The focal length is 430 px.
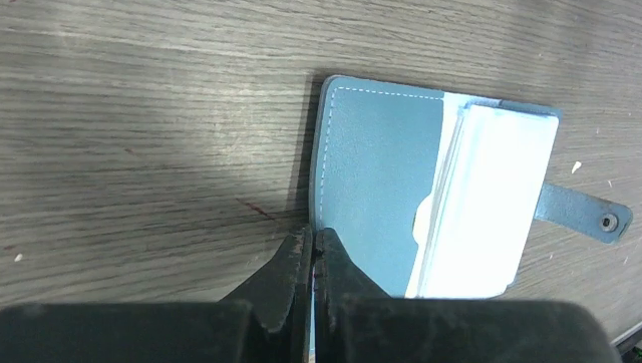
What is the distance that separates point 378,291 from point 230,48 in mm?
78

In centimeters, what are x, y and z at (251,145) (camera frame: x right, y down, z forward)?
(-2.2, -1.1, 13.4)

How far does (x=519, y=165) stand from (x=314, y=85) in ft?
0.40

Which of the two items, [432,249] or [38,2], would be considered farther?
[432,249]

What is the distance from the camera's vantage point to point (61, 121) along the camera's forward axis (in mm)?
102

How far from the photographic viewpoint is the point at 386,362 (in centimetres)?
3.2

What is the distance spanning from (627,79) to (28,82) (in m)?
0.32

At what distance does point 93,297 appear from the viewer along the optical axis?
4.68 inches

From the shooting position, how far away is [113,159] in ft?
0.37

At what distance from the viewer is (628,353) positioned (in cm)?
46.8

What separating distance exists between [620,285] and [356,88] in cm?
39.5

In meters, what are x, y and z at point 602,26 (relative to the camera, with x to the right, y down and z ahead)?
(0.156, -0.086, 0.239)

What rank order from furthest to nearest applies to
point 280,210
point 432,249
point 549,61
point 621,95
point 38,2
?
point 621,95
point 549,61
point 432,249
point 280,210
point 38,2

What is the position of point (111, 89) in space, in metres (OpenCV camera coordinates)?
(-0.052, -0.023, 0.107)

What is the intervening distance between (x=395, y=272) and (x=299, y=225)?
5.3cm

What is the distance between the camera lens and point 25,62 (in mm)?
95

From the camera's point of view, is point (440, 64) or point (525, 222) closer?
point (440, 64)

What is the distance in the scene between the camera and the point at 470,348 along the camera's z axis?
3.2cm

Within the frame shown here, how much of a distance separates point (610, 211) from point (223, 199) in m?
0.19

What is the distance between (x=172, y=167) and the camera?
12.1 cm

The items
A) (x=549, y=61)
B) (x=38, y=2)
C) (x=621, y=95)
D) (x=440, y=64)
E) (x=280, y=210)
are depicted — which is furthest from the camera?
(x=621, y=95)

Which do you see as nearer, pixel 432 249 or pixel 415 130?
pixel 415 130

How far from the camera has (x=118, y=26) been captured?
104 mm
